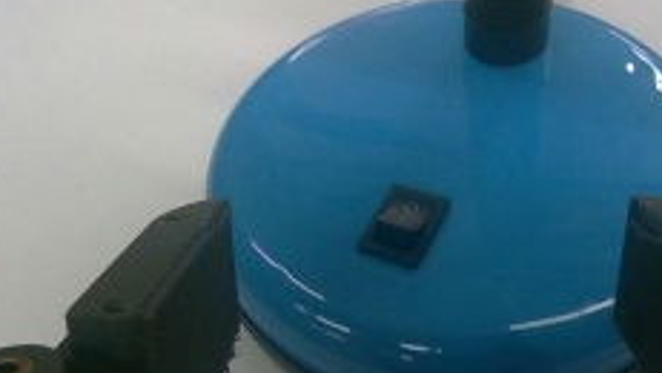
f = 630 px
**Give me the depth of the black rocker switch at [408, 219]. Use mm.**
Estimated at 146 millimeters.

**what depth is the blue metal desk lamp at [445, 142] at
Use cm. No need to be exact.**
Estimated at 16 centimeters.

